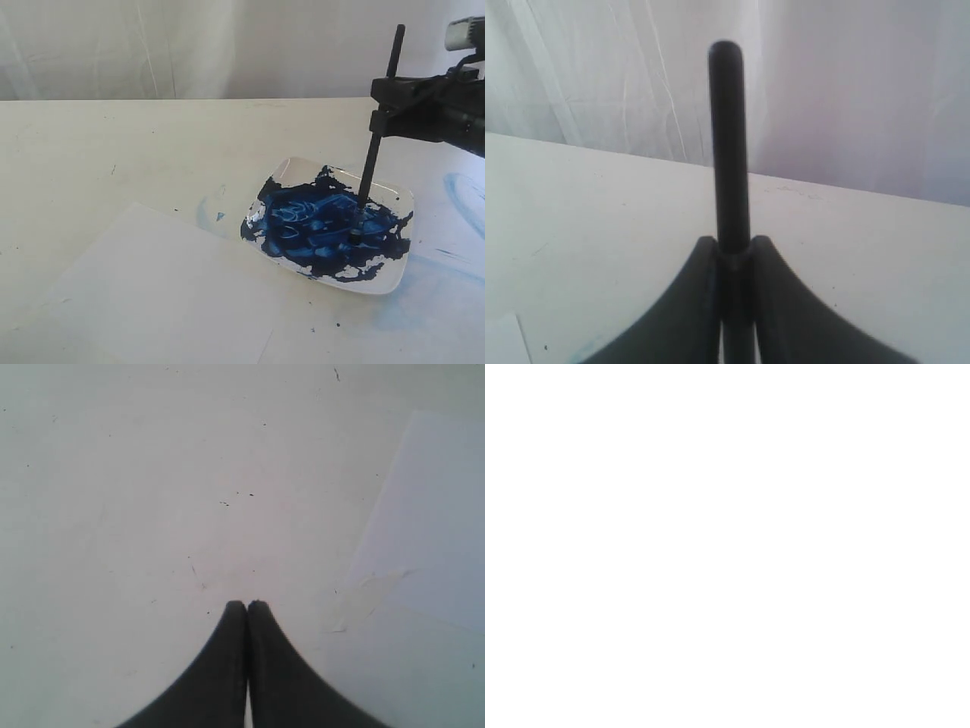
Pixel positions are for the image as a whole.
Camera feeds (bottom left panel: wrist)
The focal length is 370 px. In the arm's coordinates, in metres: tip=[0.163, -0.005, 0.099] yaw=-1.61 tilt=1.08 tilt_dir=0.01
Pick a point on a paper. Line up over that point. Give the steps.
Paper: at (433, 515)
Going straight down, the gripper lands at: (259, 723)
Gap right in the picture ≈ 0.136 m
Gap up in the picture ≈ 0.140 m
Picture right, in the arm's axes = (cos(yaw), sin(yaw)) = (cos(-1.61), sin(-1.61)) = (-0.039, -0.999)
Picture up, in the arm's axes = (-sin(yaw), cos(yaw)) = (0.999, -0.039)
Move = gap right * picture right + gap up * picture up = 0.136 * (-0.039, -0.999) + 0.140 * (0.999, -0.039) = (0.135, -0.141) m
Target = tip + move = (0.163, -0.005) + (0.135, -0.141) = (0.298, -0.146) m
Distance to move = sqrt(0.135^2 + (-0.141)^2) = 0.195 m
Lined up before moving (within 0.02 m)? 0.195 >= 0.02, so no
